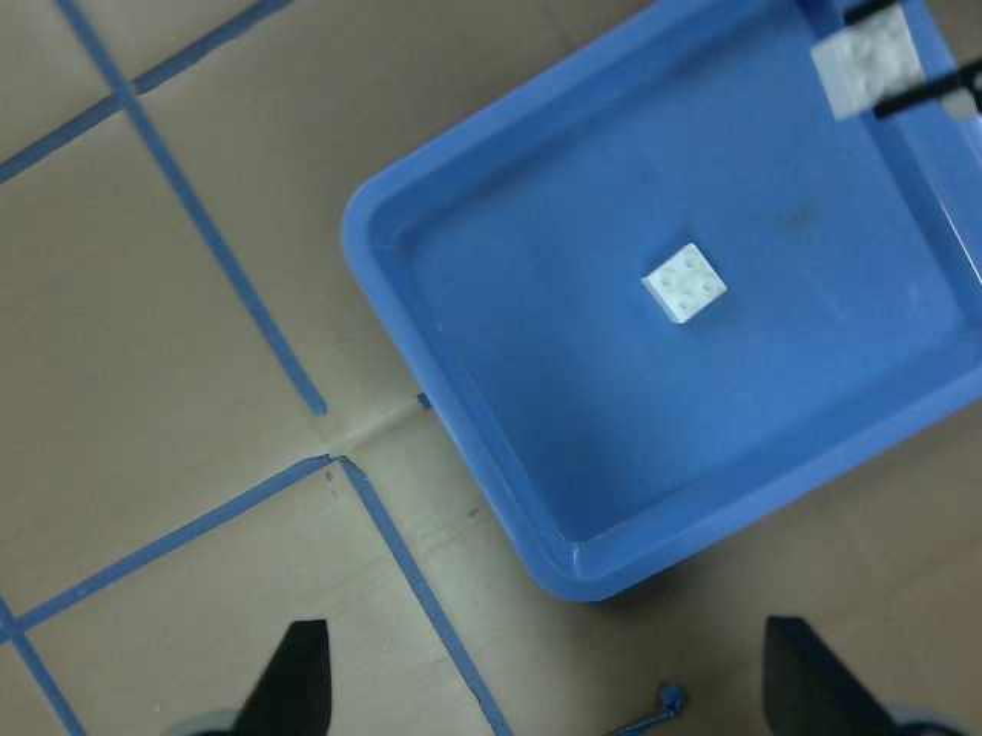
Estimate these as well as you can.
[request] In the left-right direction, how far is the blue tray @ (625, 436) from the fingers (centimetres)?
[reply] right 6 centimeters
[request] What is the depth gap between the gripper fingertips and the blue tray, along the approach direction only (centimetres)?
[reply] 27 centimeters
